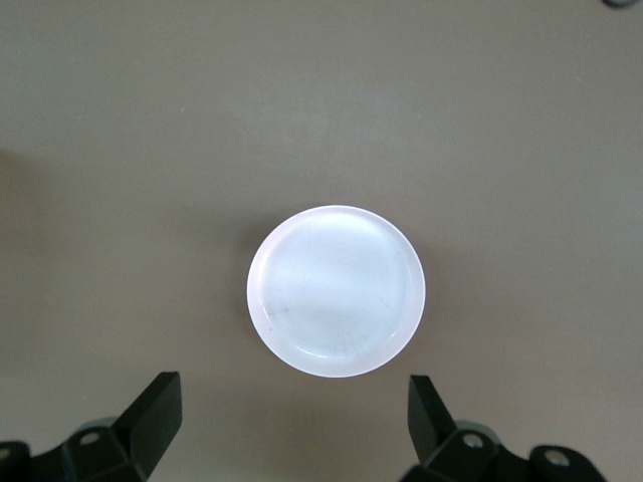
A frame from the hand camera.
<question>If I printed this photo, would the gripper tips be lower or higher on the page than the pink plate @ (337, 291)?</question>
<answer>lower</answer>
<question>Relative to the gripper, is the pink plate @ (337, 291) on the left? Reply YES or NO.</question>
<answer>NO</answer>
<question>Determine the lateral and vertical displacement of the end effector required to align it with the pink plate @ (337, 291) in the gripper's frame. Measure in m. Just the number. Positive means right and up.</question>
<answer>[0.027, -0.023]</answer>
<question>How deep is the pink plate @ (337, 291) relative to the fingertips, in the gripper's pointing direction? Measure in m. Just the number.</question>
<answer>0.256</answer>
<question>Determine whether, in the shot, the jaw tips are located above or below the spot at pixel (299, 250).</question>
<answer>below</answer>
